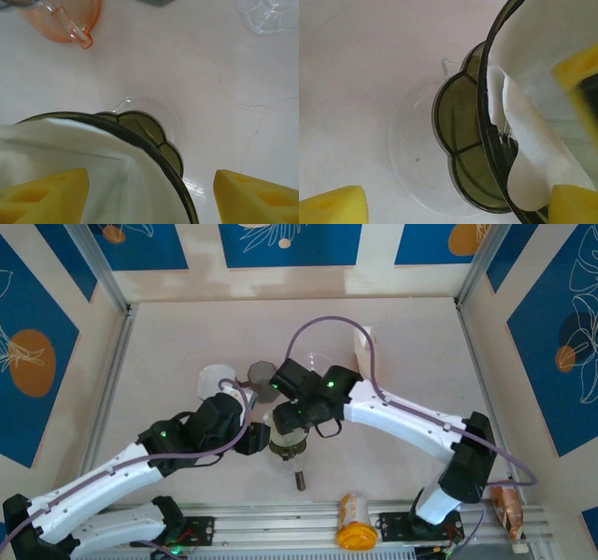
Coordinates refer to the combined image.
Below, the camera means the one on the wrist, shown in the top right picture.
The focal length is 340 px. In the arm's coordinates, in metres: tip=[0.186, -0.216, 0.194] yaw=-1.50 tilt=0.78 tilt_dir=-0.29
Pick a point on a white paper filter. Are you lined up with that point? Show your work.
White paper filter: pixel (581, 36)
Going straight down, the gripper lands at: (381, 183)
Error right in the image: about 0.054 m
Error up in the image: about 0.058 m
Image right, in the arm's axes = (cos(yaw), sin(yaw)) = (cos(-1.50), sin(-1.50)) = (0.071, -0.997)
Image up, in the arm's axes = (-sin(yaw), cos(yaw)) = (0.997, 0.071)
Move = error right * image right + error up * image up = 0.054 * (0.071, -0.997) + 0.058 * (0.997, 0.071) = (0.062, -0.050) m
New position = tip + move = (0.186, -0.216) + (0.062, -0.050) = (0.248, -0.266) m
Length of the move = sqrt(0.062^2 + (-0.050)^2) = 0.080 m
Lined up (within 0.02 m)? 0.080 >= 0.02, so no
